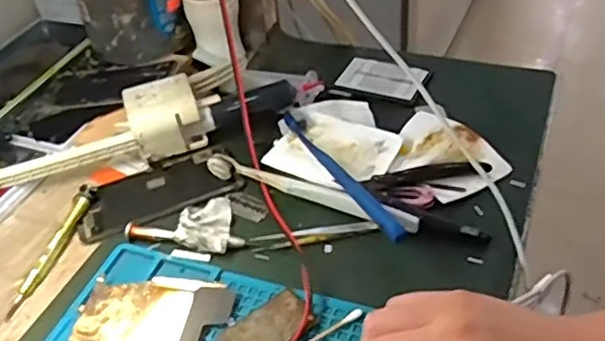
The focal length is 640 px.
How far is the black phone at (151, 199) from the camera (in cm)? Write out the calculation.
Edges: (78, 236), (241, 178)
Physical size parallel to the image plane ≈ 14.6 cm
Size in the image = √((241 − 78)² + (236 − 178)²) = 173 px
Depth = focal length × physical size / size in the image = 640 × 14.6 / 173 = 54.0 cm
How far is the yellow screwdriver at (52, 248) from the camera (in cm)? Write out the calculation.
Edges: (92, 186), (7, 320)
Physical size parallel to the image plane ≈ 12.3 cm
Size in the image = √((92 − 7)² + (320 − 186)²) = 159 px
Depth = focal length × physical size / size in the image = 640 × 12.3 / 159 = 49.5 cm
